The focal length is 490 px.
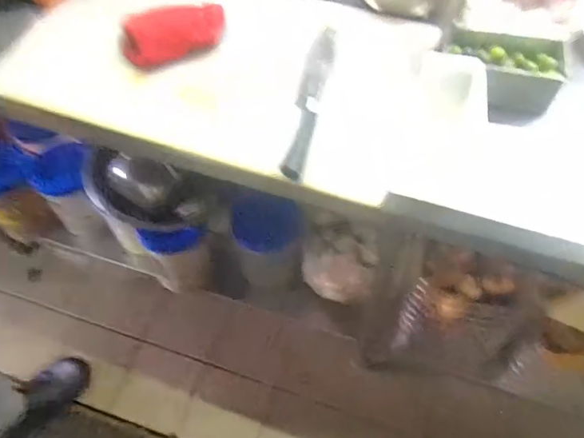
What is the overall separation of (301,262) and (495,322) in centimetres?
45.8

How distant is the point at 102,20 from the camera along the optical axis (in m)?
0.750

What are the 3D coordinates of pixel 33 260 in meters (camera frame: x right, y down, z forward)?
(-0.723, 0.115, 1.414)

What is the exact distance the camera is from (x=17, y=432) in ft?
3.922

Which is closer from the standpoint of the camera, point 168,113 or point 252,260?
point 168,113

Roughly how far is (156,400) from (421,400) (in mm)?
666

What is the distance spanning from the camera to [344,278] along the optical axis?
45.00 inches

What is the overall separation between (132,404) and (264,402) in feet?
1.106

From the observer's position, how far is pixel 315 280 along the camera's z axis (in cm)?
115.5

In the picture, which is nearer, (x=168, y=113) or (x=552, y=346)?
(x=168, y=113)

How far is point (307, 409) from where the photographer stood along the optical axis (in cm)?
130.4

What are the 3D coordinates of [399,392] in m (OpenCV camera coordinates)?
(0.269, 0.430, 1.221)

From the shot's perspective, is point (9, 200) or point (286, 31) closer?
point (286, 31)

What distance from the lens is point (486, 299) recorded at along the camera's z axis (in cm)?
108.9

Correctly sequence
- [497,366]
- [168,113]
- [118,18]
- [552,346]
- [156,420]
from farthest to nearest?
[156,420] > [497,366] > [552,346] > [118,18] > [168,113]

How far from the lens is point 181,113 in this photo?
2.194 ft

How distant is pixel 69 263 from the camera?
142.8 centimetres

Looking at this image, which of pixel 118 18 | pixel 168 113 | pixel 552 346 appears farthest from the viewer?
pixel 552 346

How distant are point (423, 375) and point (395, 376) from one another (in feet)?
0.235

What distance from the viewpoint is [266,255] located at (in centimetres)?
119.1

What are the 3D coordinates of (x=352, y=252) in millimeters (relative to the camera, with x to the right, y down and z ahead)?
(139, 76, 1127)

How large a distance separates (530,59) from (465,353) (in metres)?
0.716

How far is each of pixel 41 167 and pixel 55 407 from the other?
0.589 metres
